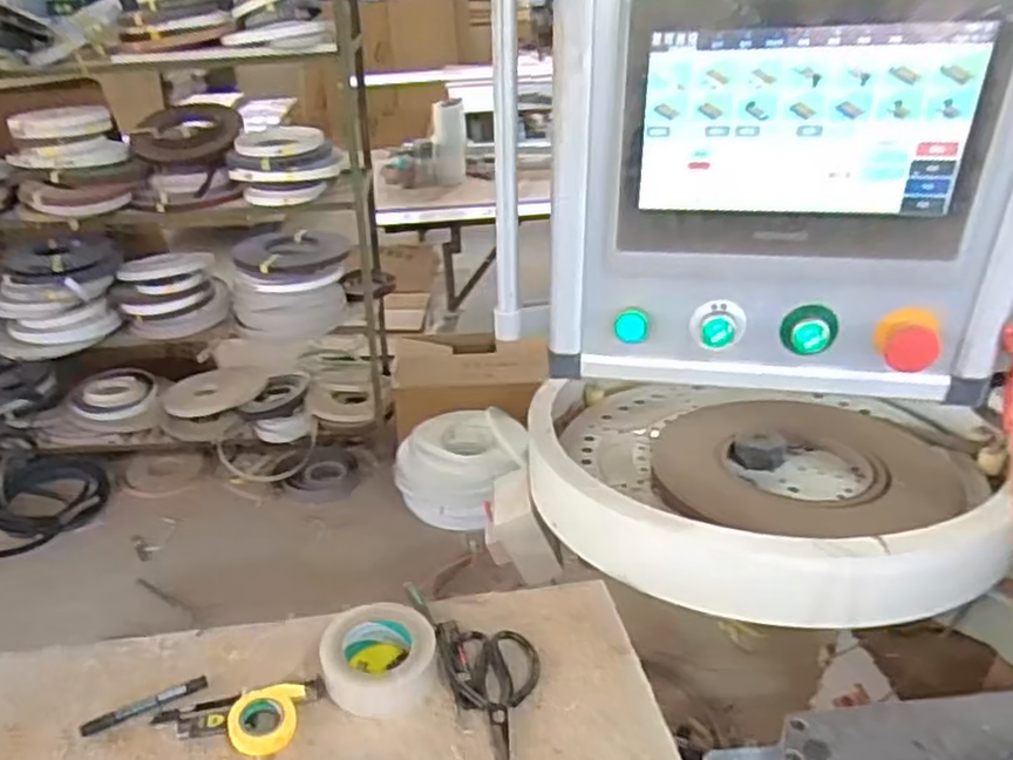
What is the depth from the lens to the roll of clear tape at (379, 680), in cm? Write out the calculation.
Opposite edges: (319, 659), (438, 659)
Physical span parallel to the image plane ≈ 12.7 cm
Span in the image = 438 - 319 = 119 px
Focal length ≈ 790 px
Depth = focal length · physical span / span in the image = 790 · 12.7 / 119 = 84.3 cm
